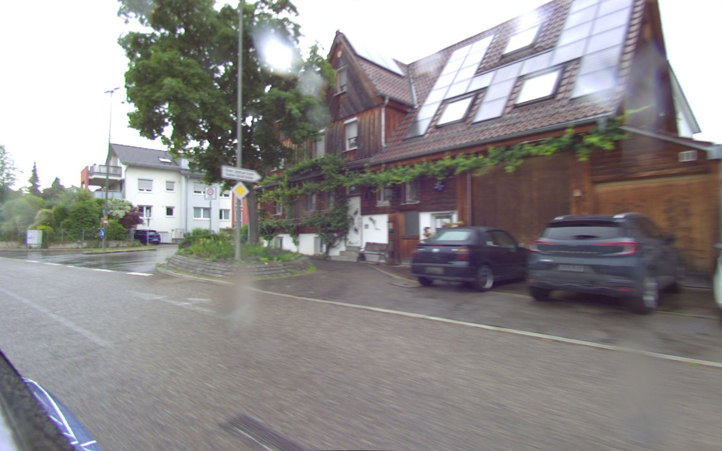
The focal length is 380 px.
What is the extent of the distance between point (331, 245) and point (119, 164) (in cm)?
3718

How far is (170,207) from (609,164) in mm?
42622

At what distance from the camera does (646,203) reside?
348 inches

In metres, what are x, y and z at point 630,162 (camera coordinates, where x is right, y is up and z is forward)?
(6.55, 1.43, 8.94)

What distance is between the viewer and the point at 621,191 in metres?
9.22

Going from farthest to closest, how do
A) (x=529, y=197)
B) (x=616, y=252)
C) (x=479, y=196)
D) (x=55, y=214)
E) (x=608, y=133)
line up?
(x=55, y=214)
(x=479, y=196)
(x=529, y=197)
(x=608, y=133)
(x=616, y=252)

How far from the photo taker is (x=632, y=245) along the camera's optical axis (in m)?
5.52

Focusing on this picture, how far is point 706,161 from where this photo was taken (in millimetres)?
7945

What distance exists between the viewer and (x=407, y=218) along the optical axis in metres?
14.4

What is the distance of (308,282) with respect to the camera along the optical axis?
968 centimetres

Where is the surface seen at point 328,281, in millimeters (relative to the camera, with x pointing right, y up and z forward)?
(-709, -1440, 9762)

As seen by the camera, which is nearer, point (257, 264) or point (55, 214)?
point (257, 264)

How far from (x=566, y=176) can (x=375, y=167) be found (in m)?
6.72

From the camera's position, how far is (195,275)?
11.0 meters

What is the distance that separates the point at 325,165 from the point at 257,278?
8.55 meters

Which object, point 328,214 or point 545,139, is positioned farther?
point 328,214

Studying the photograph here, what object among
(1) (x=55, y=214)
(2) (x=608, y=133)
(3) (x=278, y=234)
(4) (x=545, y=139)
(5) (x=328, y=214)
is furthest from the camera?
(1) (x=55, y=214)

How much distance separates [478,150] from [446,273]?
508 centimetres

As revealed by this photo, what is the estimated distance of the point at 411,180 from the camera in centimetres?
1299

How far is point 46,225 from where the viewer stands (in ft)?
103

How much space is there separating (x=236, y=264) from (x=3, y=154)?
45.7 metres

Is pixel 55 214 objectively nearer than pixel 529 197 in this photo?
No

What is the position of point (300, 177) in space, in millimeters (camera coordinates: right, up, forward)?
(-2706, 2203, 18385)
